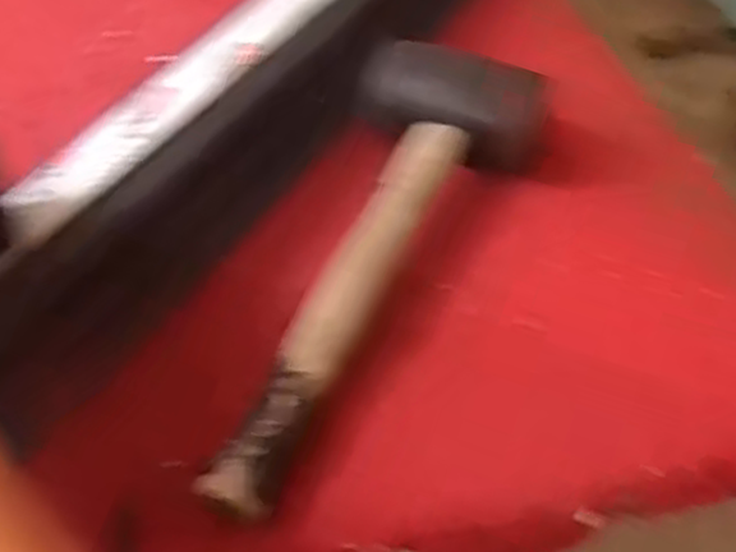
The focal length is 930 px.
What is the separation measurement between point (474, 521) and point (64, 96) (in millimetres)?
388

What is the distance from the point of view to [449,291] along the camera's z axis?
1.609ft

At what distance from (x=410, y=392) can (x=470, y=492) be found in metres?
0.06

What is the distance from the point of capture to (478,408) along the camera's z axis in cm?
43.8

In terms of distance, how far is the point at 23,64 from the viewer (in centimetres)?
63.4

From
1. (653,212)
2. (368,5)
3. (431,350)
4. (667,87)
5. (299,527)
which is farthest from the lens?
(667,87)

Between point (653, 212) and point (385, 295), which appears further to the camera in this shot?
point (653, 212)

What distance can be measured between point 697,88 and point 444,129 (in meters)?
1.83

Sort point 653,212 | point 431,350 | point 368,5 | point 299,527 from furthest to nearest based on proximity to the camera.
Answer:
1. point 368,5
2. point 653,212
3. point 431,350
4. point 299,527

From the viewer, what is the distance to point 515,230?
20.71 inches

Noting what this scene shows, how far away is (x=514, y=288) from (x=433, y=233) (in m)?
0.06

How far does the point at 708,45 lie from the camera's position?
6.935 ft

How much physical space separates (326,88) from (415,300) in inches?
6.74

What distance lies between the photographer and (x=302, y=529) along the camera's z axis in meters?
0.40

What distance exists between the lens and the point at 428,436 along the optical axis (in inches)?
16.80

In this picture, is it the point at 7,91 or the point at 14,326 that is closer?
the point at 14,326

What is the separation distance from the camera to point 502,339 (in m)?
0.47

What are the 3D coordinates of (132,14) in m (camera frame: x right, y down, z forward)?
(-0.158, -0.175, 0.626)

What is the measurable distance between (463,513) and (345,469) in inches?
2.15

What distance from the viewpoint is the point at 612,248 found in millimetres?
517

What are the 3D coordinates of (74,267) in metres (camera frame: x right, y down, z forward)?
(-0.137, -0.004, 0.438)

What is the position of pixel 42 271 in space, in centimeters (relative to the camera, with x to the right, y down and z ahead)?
(-14.8, -0.2, 42.5)

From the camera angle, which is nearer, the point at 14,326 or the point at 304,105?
the point at 14,326
